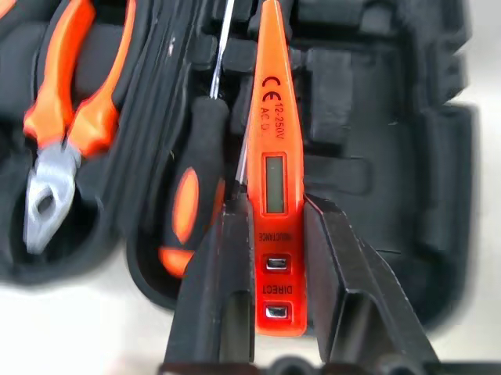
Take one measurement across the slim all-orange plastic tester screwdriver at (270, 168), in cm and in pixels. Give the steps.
Real size ≈ 1.8 cm
Edge pixels: (245, 169), (303, 167)
Apparent size = √((303 − 245)² + (169 − 167)²) = 58 px
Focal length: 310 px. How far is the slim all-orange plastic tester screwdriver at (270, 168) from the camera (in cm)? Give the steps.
Depth = focal length × real size ÷ apparent size = 310 × 1.8 ÷ 58 = 9.6 cm
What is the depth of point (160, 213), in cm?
12.8
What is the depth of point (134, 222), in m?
0.121
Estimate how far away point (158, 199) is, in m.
0.128
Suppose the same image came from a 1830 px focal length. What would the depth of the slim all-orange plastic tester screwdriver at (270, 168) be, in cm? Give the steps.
Depth = focal length × real size ÷ apparent size = 1830 × 1.8 ÷ 58 = 56.8 cm
